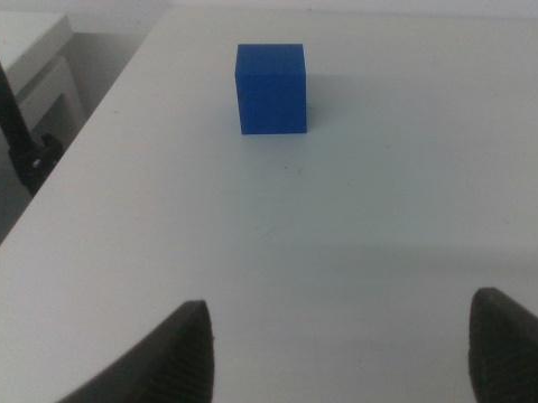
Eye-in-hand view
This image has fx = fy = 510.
The actual length of the blue cube is close to 69 millimeters.
Looking through the camera, the blue cube is about 368 millimeters away.
The estimated width of the blue cube is 49 millimeters.
